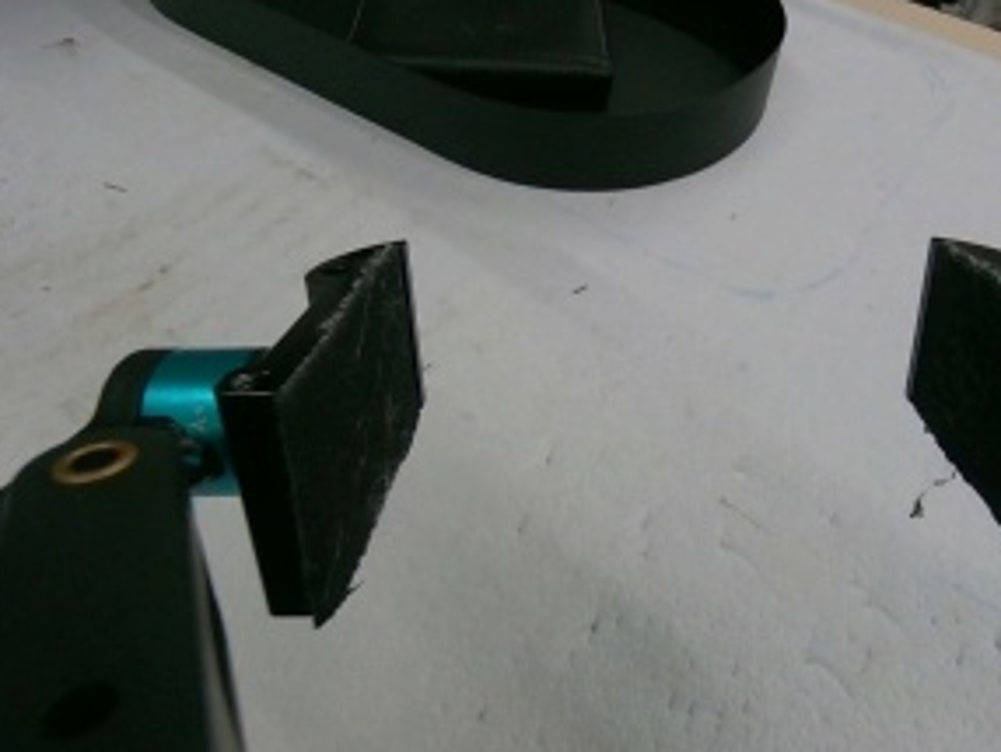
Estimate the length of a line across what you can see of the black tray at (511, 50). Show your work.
Real span: about 20.7 cm
Endpoints: (236, 50), (775, 50)
Apparent span = 775 - 236 = 539 px
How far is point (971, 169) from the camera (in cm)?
27.6
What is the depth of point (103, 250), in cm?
22.1
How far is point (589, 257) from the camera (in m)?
0.232
